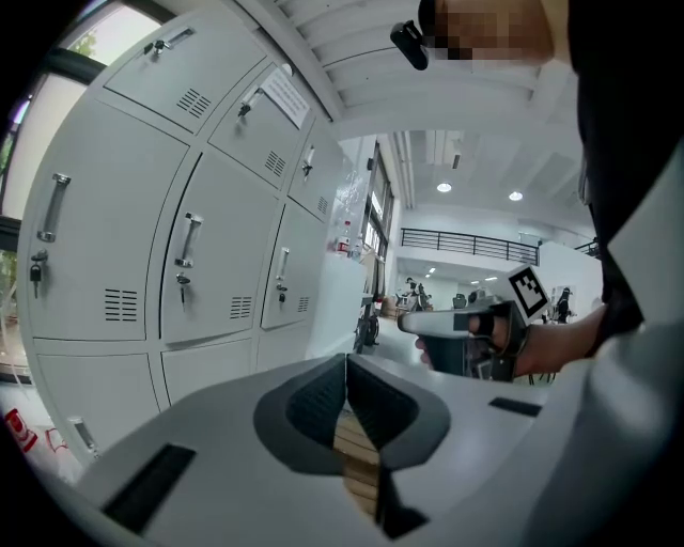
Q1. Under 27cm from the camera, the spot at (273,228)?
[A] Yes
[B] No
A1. B

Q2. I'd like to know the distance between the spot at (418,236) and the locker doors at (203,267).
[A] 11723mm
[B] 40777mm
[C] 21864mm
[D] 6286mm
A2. D

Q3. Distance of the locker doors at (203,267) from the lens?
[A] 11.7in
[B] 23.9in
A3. A

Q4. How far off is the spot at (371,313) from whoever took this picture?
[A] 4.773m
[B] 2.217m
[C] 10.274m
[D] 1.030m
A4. B

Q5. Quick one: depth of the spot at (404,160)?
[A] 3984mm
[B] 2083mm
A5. A

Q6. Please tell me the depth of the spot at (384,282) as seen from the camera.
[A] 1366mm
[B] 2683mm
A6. B

